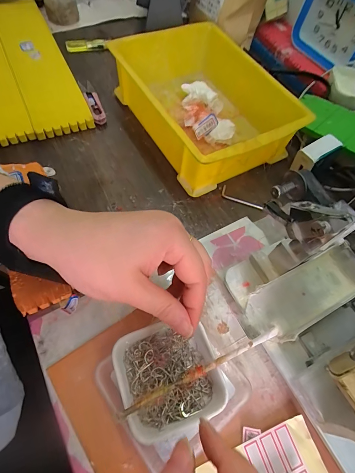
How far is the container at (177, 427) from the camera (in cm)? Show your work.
Edges: (150, 325), (186, 433)
Actual size: about 9.9 cm
Size in pixels = sqrt((186 - 150)^2 + (433 - 325)^2) = 114 px
Focal length: about 280 px
Distance from the camera = focal length * actual size / size in pixels = 280 * 9.9 / 114 = 24.3 cm
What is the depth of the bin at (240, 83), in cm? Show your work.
Edges: (150, 32), (251, 169)
Actual size: about 24.2 cm
Size in pixels = sqrt((251 - 150)^2 + (169 - 32)^2) = 170 px
Distance from the camera = focal length * actual size / size in pixels = 280 * 24.2 / 170 = 39.9 cm
